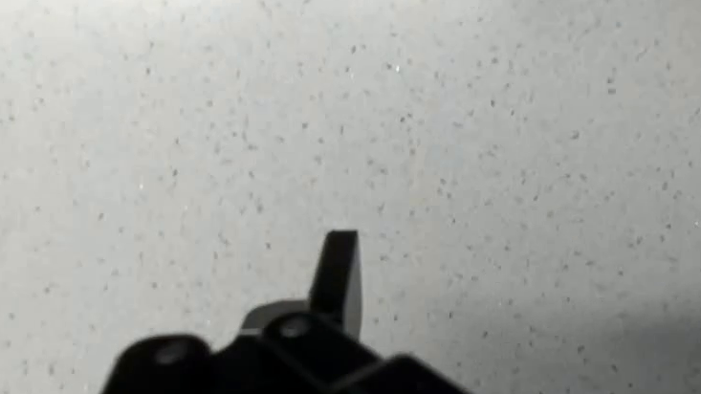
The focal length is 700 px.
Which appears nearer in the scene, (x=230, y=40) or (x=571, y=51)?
(x=571, y=51)

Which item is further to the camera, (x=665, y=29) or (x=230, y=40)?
(x=230, y=40)

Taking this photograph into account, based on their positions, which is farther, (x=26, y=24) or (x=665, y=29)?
(x=26, y=24)

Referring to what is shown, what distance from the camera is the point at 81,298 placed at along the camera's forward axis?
13.04 inches

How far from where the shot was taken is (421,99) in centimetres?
29.3

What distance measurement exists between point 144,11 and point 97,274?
4.71 inches

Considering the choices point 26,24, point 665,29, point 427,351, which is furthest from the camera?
point 26,24

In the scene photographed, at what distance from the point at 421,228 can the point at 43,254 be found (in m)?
0.173

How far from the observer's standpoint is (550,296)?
0.289 meters

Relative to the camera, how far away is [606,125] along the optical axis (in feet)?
0.913

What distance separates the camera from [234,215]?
0.313 m

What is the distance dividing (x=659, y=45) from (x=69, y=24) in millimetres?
255

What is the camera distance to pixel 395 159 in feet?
0.974

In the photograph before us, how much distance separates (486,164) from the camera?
0.290m

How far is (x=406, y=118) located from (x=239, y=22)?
0.084 m

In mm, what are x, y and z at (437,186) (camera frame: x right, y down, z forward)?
(37, -5, 294)

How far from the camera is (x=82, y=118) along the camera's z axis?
324mm

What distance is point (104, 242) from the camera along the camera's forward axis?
12.85 inches

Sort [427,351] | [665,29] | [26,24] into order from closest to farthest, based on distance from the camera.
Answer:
[665,29] < [427,351] < [26,24]

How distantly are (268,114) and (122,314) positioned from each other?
4.44 inches

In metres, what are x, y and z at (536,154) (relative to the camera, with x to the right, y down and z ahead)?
(0.078, -0.018, 0.285)

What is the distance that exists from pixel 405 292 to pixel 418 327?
0.053ft

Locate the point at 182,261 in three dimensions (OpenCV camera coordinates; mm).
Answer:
(-74, 29, 320)
